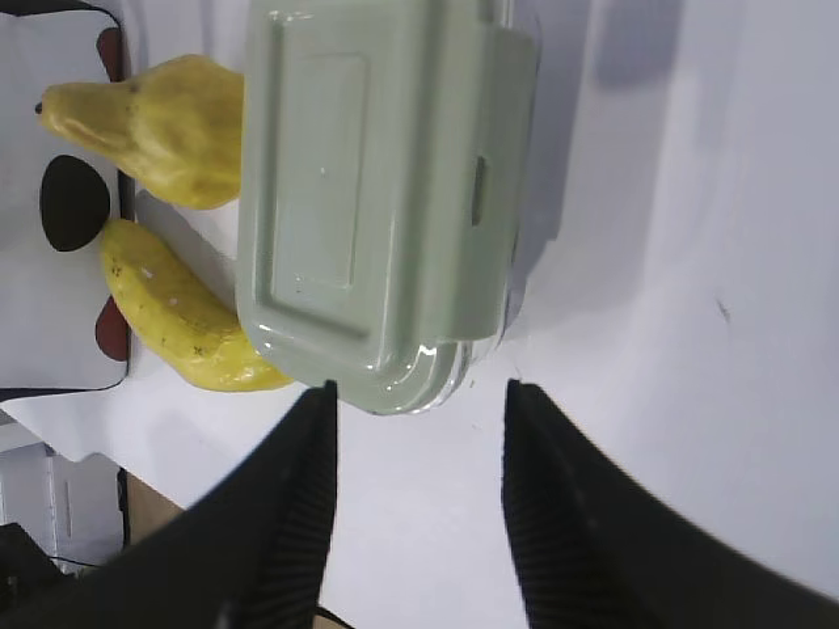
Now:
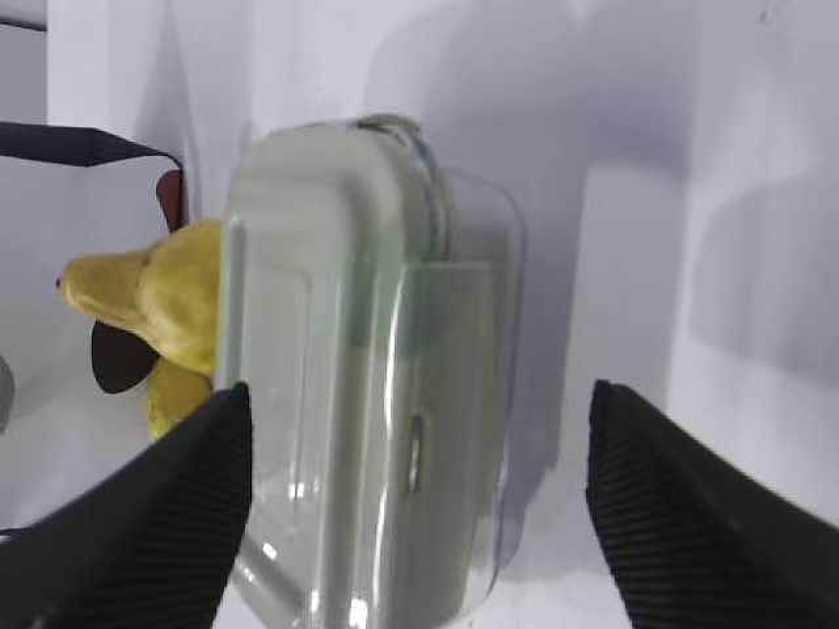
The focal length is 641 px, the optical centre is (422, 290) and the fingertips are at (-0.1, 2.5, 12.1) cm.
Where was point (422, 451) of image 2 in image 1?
[483, 189]
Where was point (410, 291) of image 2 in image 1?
[482, 46]
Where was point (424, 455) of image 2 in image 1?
[484, 193]
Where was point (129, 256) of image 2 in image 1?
[113, 85]
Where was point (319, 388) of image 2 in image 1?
[384, 149]
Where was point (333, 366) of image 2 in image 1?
[404, 122]
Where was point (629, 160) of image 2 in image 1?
out of view
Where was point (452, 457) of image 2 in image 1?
[502, 200]
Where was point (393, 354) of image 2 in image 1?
[465, 100]
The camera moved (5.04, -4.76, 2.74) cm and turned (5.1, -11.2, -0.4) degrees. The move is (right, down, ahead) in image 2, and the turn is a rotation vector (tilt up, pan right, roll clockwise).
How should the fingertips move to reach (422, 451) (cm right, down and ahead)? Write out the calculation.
Match in image 1: (483, 189)
Lens distortion: small
Without the rotation = (483, 189) rotated by (-5.1, 11.2, 0.4) degrees = (613, 245)
Parallax in y = 245 - 451 = -206 px
Pixels from centre = 245 - 290 = -45 px
Depth = (focal length × move down - pixels from centre × move ahead) / parallax = (641 × (-4.76) - (-45) × 2.74) / (-206) = (-3051.16 - (-123.3)) / (-206) = -2927.86 / (-206) = 14.2 cm
Right of the camera = (x - centre x) × depth / focal length = (422 - 422) × 14.2 / 641 = 0.0 cm
Down from the camera = (y - centre y) × depth / focal length = (451 - 290) × 14.2 / 641 = 3.6 cm
From the fingertips = (right, down, depth) - fingertips = (0.0, 3.6, 14.2) - (-0.1, 2.5, 12.1) = (0.1, 1.1, 2.1) cm
If I closed now, would that point be between the fingertips? maybe
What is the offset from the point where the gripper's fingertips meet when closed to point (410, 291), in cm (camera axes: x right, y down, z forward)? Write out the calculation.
Match in image 1: (482, 46)
Lens distortion: small
Without the rotation = (482, 46) rotated by (-5.1, 11.2, 0.4) degrees = (610, 102)
Parallax in x = 610 - 410 = 200 px
Pixels from centre = 610 - 422 = 188 px
Depth = (focal length × move right - pixels from centre × move ahead) / parallax = (641 × 5.04 - 188 × 2.74) / 200 = (3230.64 - 515.12) / 200 = 2715.52 / 200 = 13.6 cm
Right of the camera = (x - centre x) × depth / focal length = (410 - 422) × 13.6 / 641 = -0.3 cm
Down from the camera = (y - centre y) × depth / focal length = (291 - 290) × 13.6 / 641 = 0.0 cm
From the fingertips = (right, down, depth) - fingertips = (-0.3, 0.0, 13.6) - (-0.1, 2.5, 12.1) = (-0.2, -2.5, 1.5) cm
If I closed now, would that point be between the fingertips? no
